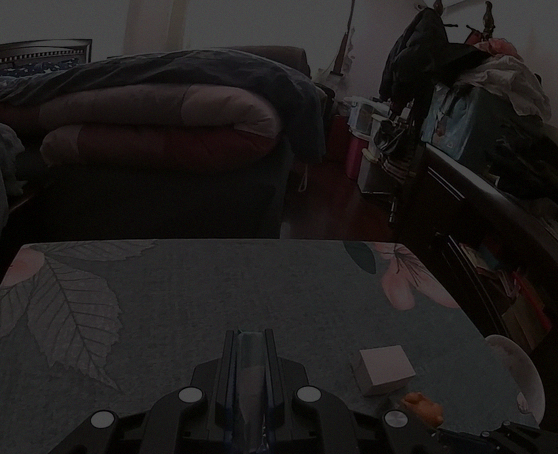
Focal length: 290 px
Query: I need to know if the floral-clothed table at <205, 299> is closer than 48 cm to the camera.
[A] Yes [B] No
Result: A
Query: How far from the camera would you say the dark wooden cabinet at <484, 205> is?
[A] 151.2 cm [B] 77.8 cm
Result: B
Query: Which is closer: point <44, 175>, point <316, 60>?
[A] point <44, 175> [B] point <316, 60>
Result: A
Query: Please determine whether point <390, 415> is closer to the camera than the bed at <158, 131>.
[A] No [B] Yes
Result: B
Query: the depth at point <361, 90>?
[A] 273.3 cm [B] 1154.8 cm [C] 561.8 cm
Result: A
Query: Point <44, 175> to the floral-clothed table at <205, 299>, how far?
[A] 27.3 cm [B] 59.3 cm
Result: B
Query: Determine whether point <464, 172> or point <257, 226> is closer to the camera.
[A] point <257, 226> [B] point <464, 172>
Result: A
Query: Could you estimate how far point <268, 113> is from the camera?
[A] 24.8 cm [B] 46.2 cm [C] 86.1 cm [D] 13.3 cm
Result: B
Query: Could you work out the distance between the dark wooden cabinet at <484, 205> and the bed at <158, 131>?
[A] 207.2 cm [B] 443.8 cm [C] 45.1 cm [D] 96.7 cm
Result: D
